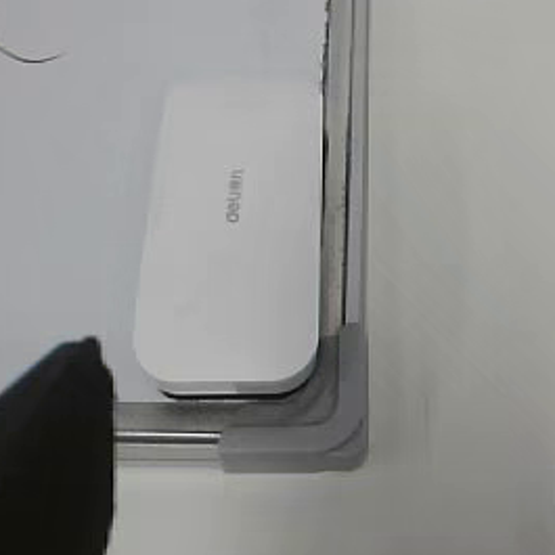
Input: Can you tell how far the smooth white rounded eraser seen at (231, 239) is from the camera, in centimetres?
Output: Approx. 39.3 centimetres
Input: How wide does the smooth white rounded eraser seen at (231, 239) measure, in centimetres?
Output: Approx. 6.6 centimetres
